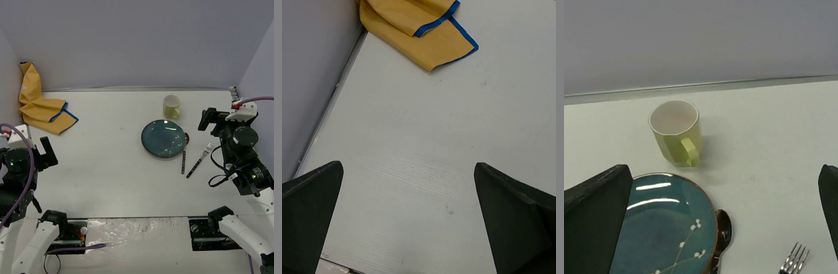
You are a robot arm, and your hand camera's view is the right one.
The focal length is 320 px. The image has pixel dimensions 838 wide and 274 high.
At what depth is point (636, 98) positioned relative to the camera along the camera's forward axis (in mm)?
727

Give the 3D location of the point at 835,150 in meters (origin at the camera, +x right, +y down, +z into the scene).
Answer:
(0.249, 0.025, 0.569)

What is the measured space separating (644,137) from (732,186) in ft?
0.70

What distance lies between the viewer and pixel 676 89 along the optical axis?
732mm

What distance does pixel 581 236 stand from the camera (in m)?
0.10

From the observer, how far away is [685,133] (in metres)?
0.50

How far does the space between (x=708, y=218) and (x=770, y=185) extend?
0.416ft

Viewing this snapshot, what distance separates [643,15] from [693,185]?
33.4 cm

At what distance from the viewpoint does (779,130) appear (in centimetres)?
61.5

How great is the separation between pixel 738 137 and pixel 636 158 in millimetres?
202

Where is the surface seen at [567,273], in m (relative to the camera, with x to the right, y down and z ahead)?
(-0.039, 0.040, 0.096)

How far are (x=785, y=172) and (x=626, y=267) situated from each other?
300mm

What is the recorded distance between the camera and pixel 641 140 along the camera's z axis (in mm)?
646

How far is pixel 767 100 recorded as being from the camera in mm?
671

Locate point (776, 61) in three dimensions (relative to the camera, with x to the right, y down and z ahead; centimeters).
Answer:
(17.0, -16.9, 68.7)

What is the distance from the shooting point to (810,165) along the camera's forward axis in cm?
55.5

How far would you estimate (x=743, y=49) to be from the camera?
66.4 centimetres

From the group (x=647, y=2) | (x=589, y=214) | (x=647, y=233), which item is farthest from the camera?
(x=647, y=2)

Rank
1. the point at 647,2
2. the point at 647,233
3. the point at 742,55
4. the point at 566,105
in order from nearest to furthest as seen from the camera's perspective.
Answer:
the point at 647,233 → the point at 647,2 → the point at 742,55 → the point at 566,105

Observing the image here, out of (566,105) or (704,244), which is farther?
(566,105)

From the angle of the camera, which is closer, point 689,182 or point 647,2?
point 689,182

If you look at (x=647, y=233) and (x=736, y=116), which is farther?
(x=736, y=116)

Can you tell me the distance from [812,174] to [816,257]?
0.473 feet
